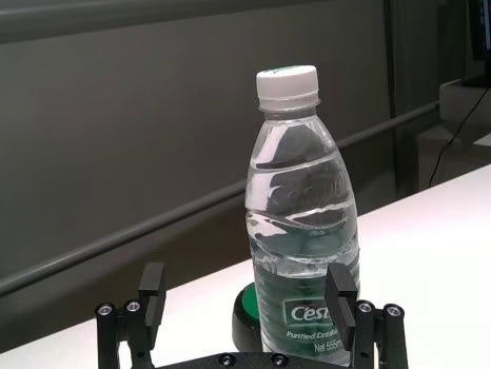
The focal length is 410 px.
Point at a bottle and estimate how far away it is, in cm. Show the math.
Position in the image: (301, 215)
Edge pixels: (245, 222), (357, 213)
Size in the image = sqrt((357 - 245)**2 + (222 - 213)**2) = 112 px
Actual size ~ 6.6 cm
Depth = focal length * actual size / size in the image = 410 * 6.6 / 112 = 24.2 cm
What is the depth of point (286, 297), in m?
0.235
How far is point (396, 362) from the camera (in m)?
0.127
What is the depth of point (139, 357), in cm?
13.4
